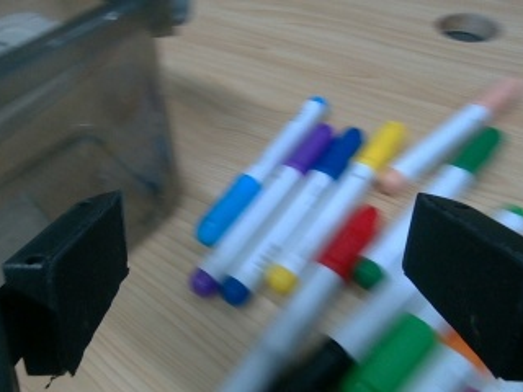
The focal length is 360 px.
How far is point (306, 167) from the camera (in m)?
0.211
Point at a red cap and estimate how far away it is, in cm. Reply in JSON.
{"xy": [353, 236], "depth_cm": 17.9}
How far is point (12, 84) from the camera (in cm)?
11.8
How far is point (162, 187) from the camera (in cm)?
20.4
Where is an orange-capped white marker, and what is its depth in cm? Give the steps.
Location: (443, 141)
Opposite edges: (443, 124), (460, 146)
Apparent size = √((460 − 443)² + (146 − 124)²) = 28 px
Actual size ≈ 1.7 cm
Distance from the camera = focal length × actual size ÷ apparent size = 360 × 1.7 ÷ 28 = 21.9 cm
